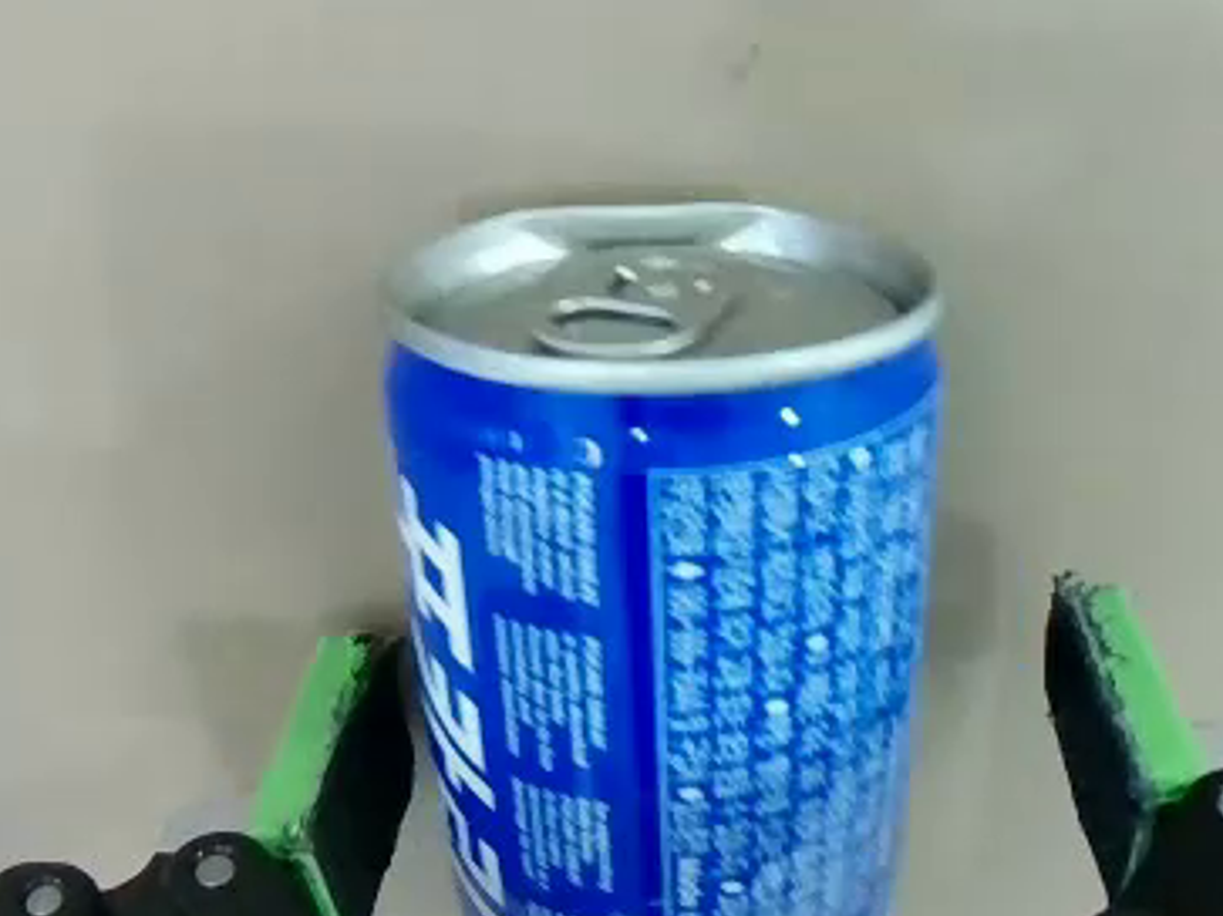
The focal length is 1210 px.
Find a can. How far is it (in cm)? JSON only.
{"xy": [662, 412], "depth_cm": 9.1}
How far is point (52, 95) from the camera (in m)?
0.12
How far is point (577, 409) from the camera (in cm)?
9.1
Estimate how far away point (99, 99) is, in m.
0.12
